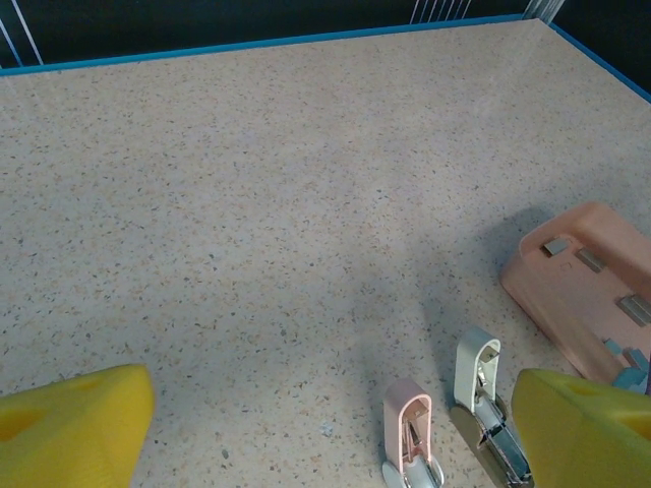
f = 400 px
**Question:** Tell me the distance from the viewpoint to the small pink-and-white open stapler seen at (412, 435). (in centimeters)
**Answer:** It's 22.6 cm away.

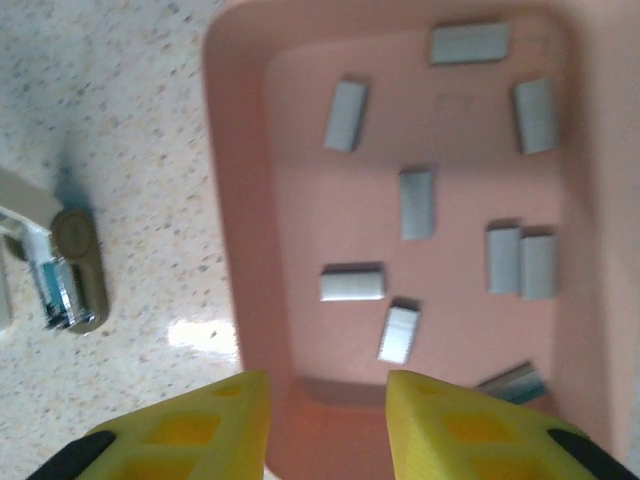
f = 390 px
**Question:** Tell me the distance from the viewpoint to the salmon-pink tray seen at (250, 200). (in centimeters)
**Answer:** It's 15.2 cm away.

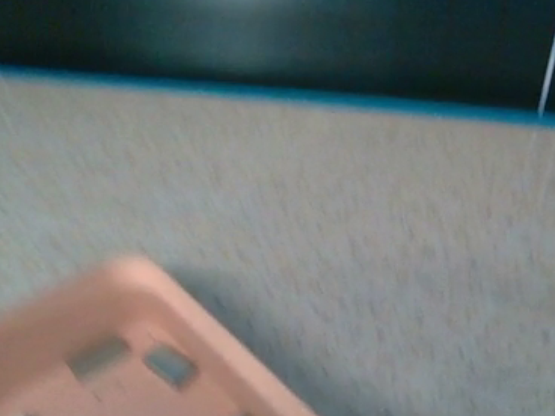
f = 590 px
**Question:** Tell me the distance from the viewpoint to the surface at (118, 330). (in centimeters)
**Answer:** It's 30.9 cm away.

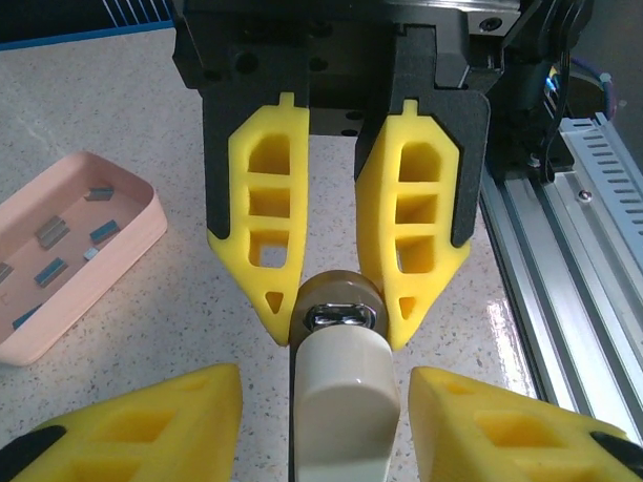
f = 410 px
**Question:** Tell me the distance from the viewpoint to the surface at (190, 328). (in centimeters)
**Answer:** It's 31.8 cm away.

